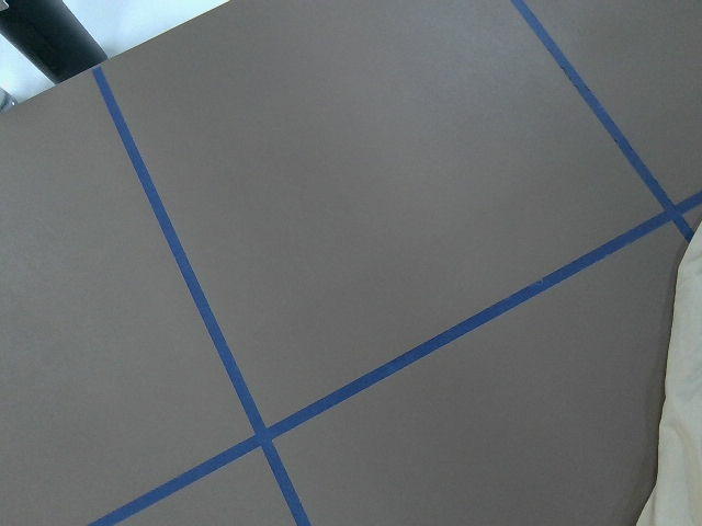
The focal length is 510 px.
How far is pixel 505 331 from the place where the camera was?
0.428 metres

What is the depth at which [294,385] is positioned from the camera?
1.401ft

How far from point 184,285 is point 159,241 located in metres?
0.049

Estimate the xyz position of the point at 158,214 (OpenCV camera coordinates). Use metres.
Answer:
(-0.177, -0.048, 0.469)

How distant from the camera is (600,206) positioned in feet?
1.472

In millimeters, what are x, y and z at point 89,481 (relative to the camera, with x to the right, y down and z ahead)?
(-215, 177, 417)

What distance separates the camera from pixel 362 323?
1.430ft

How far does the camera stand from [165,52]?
0.508m

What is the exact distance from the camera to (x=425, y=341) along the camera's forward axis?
43.0 cm

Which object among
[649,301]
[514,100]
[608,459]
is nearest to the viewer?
[608,459]

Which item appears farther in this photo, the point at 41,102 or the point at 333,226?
the point at 41,102

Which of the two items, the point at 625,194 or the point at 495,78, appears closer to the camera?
the point at 625,194

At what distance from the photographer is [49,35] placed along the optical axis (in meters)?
0.534

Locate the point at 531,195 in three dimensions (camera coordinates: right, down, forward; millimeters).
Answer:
(160, -63, 454)

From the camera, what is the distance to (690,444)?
39.1 cm

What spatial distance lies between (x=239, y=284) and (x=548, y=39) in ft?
1.224

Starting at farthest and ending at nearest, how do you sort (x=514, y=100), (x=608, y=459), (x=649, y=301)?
(x=514, y=100) → (x=649, y=301) → (x=608, y=459)

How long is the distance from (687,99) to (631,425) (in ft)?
0.986

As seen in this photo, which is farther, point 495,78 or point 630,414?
point 495,78

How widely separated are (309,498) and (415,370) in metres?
0.131

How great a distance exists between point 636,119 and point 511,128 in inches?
4.47

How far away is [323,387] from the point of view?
425mm

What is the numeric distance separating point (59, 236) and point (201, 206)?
0.133 metres
